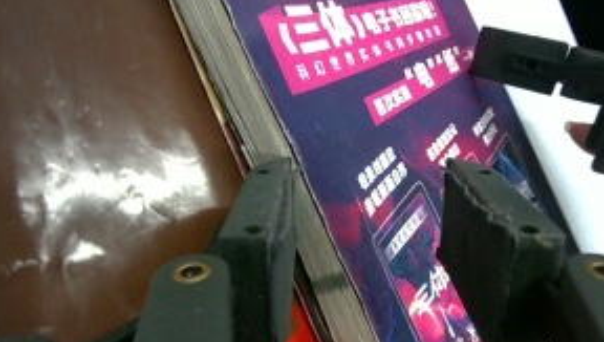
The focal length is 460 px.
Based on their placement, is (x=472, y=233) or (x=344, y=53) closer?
(x=472, y=233)

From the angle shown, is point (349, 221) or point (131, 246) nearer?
point (131, 246)

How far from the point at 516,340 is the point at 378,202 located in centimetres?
7.1

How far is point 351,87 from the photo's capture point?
0.519 ft

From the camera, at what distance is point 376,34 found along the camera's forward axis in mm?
181

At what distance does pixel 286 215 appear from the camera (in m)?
0.085

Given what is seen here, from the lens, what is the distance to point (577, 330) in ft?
0.191

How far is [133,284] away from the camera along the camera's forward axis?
0.096m

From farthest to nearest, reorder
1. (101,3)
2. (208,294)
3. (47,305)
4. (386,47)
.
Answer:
(386,47) > (101,3) > (47,305) > (208,294)

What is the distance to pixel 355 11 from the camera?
0.578ft

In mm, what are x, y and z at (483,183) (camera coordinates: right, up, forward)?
(37, -3, 90)

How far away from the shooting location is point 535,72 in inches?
7.77

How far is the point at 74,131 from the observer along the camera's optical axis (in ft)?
0.322

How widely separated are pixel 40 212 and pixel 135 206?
18 millimetres

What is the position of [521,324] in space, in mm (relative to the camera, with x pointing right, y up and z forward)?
(36, -25, 73)

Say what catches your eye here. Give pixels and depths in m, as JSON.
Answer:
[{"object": "dark glossy cover", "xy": [89, 110], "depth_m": 0.102}]

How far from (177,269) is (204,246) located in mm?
42
